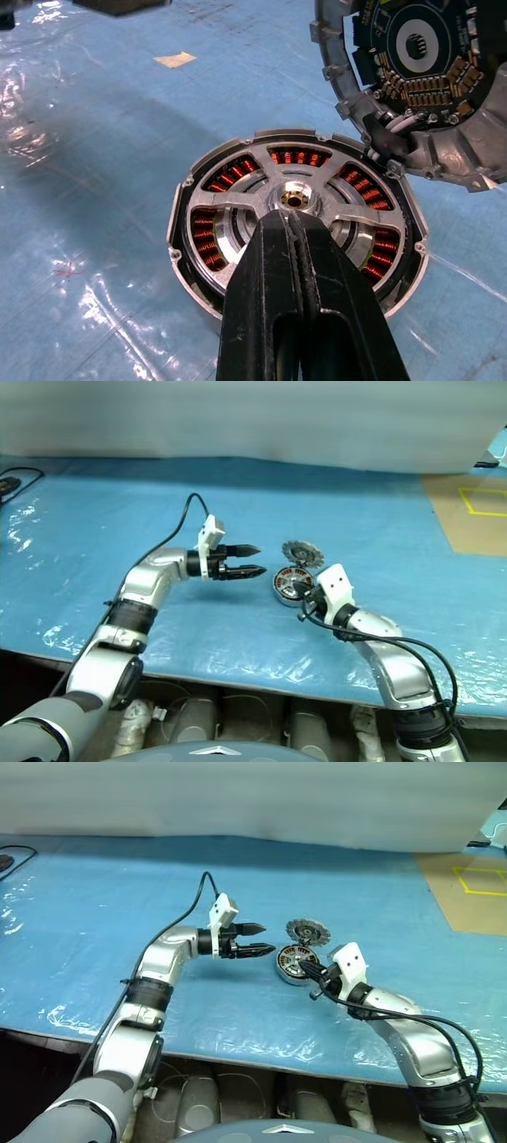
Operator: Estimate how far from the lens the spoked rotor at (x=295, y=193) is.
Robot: 11.7 cm
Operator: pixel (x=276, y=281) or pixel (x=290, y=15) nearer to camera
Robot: pixel (x=276, y=281)
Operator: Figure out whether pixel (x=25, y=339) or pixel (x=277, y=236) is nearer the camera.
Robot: pixel (x=277, y=236)
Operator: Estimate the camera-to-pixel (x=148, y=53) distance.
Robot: 29.1 cm
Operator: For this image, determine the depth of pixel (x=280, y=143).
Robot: 13.8 cm
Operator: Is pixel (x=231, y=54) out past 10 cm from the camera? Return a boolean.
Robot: true
